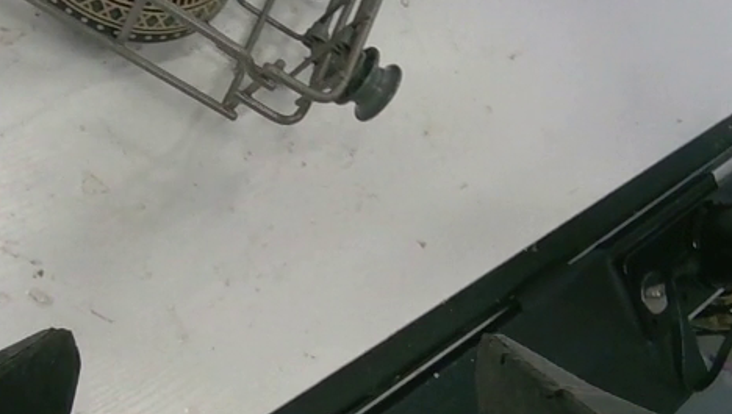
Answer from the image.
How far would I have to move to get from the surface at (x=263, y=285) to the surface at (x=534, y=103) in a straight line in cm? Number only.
23.6
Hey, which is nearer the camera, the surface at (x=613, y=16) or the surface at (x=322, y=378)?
surface at (x=322, y=378)
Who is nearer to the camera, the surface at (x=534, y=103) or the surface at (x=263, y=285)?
surface at (x=263, y=285)
